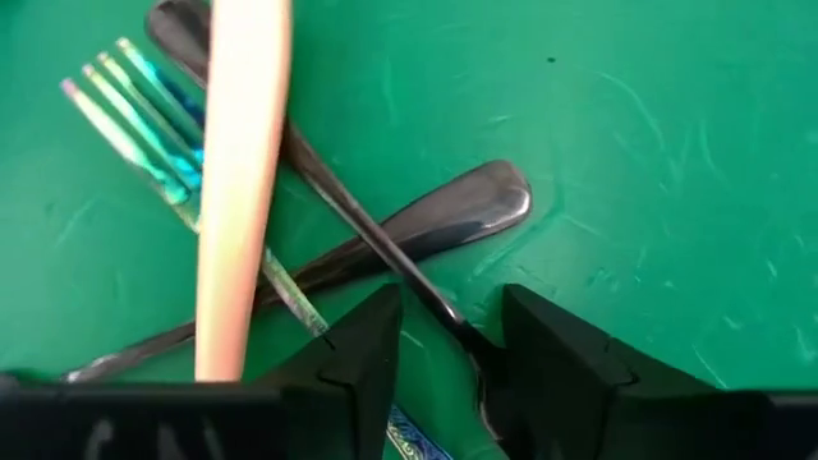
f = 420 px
Q: To grab the cream handle, do I steer left or right?
A: Left.
Q: gripper has to go right for the grey fork seen at column 382, row 249? Answer yes or no.
A: No.
Q: How far must the end effector travel sideways and vertically to aim directly at the shiny blue-green fork seen at column 134, row 109? A rough figure will do.
A: Left: 79 millimetres, up: 48 millimetres.
Q: How far must the jaws travel forward to reach the level of the shiny blue-green fork seen at column 134, row 109? A rough figure will do.
A: ~10 millimetres.
